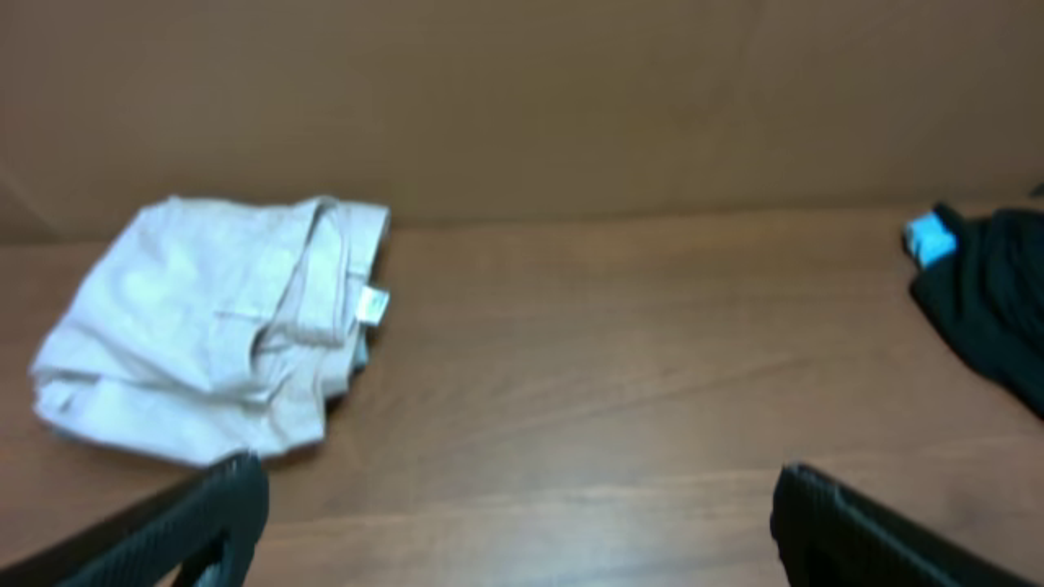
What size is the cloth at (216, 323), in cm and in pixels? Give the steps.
Actual size ≈ 25.4 cm
Endpoints: (74, 300), (359, 347)
Size in the image = sqrt((359 - 74)^2 + (347 - 300)^2) = 289 px
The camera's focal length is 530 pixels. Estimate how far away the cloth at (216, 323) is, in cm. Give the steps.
Depth = focal length * actual size / size in the image = 530 * 25.4 / 289 = 46.6 cm
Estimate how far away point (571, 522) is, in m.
0.481
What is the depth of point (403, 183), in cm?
65.7
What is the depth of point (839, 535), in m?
0.076
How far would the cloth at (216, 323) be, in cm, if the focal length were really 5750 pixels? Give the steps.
Depth = focal length * actual size / size in the image = 5750 * 25.4 / 289 = 505.4 cm
